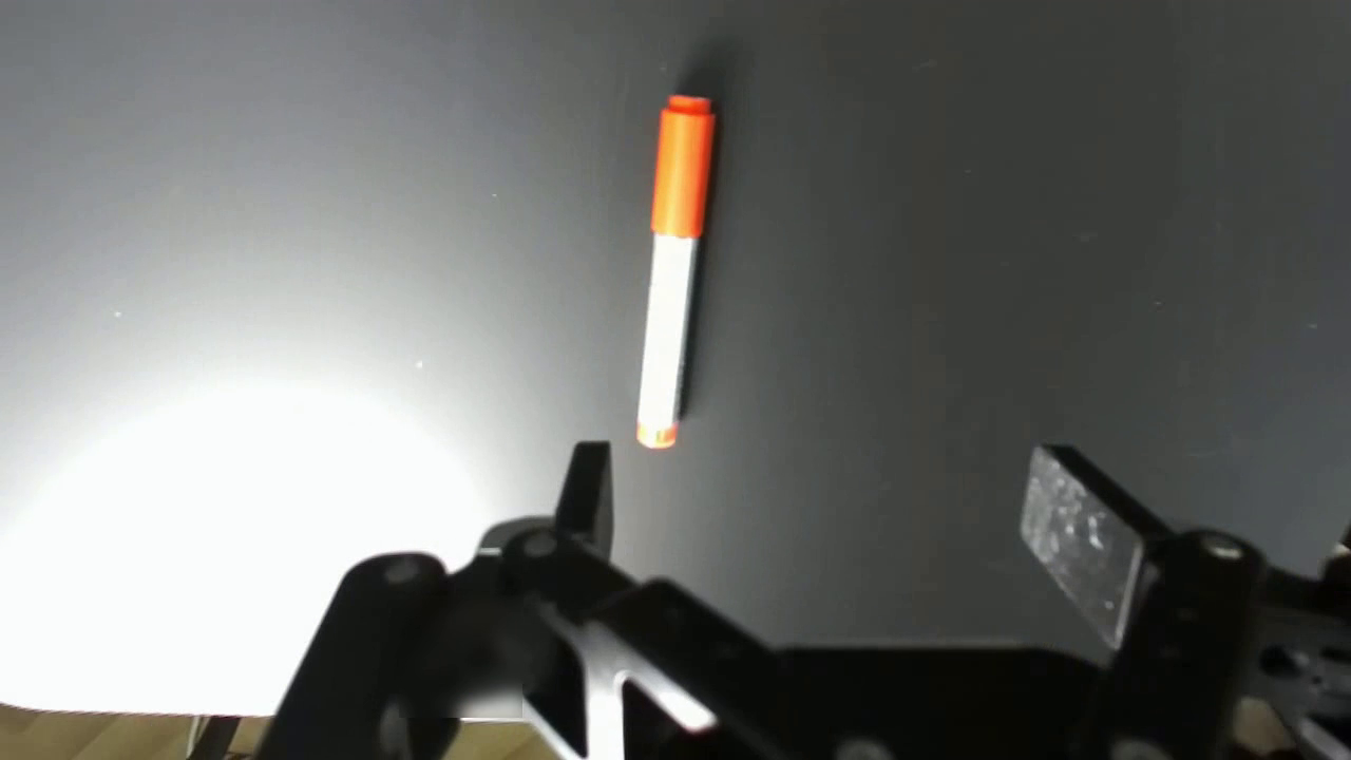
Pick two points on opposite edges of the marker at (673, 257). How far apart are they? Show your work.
True size ~ 13.8 cm
Edge pixels: (655, 448), (690, 97)
Size in pixels = sqrt((690 - 655)**2 + (448 - 97)**2) = 353 px
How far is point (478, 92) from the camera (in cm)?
27.6
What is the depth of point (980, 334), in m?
0.337
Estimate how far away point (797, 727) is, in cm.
7.2
